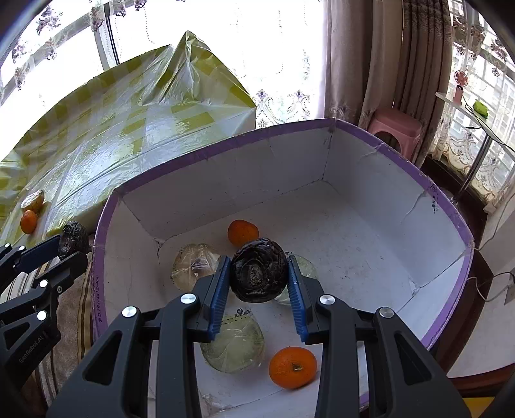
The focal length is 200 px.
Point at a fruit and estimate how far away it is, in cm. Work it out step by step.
Position in the image: (242, 231)
Edges: (228, 238), (255, 225)
Size in the image = sqrt((255 - 228)**2 + (238 - 225)**2) = 30 px
Actual size ~ 3.6 cm
Depth = focal length * actual size / size in the image = 200 * 3.6 / 30 = 24.0 cm
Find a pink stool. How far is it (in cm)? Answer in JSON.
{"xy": [390, 121], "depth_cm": 77.0}
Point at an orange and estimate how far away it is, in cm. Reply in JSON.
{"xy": [292, 368], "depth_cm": 13.0}
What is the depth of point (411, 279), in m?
0.193
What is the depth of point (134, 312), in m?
0.061
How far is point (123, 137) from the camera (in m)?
0.282
